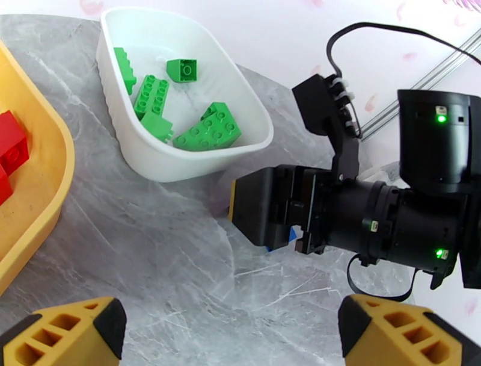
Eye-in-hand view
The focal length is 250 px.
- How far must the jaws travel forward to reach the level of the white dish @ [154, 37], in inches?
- Around 12.2 inches.
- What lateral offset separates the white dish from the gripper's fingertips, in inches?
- 4.5 inches to the left.
